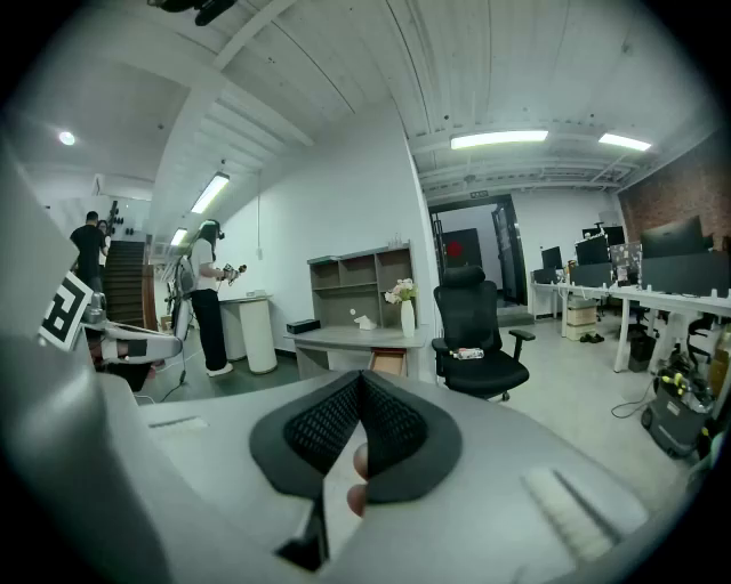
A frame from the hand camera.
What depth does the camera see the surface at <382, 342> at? The estimated depth of the surface at <382, 342> from the camera is 90.9 centimetres.
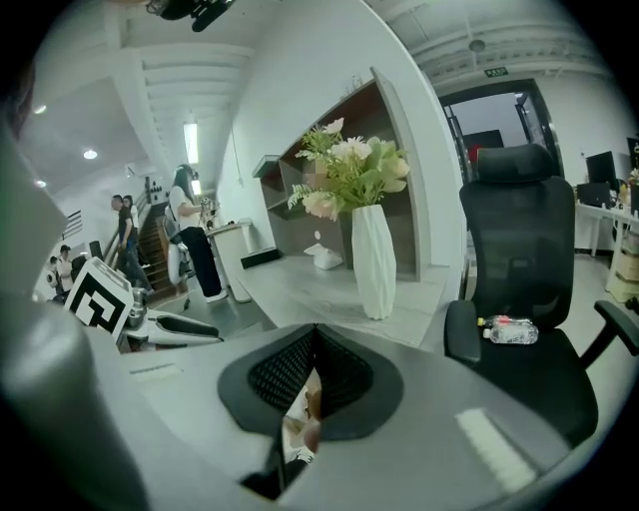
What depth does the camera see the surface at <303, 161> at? The estimated depth of the surface at <303, 161> from the camera is 72.1 centimetres.
